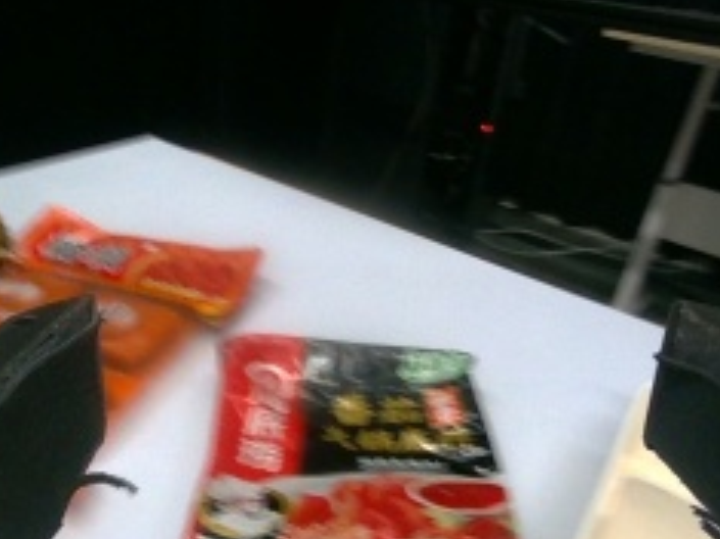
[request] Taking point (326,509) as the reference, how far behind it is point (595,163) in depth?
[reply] About 1.94 metres further away.
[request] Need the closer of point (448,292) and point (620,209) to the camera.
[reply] Should be point (448,292).
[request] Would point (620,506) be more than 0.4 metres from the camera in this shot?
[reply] No
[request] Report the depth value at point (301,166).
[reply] It's roughly 1.69 metres from the lens.
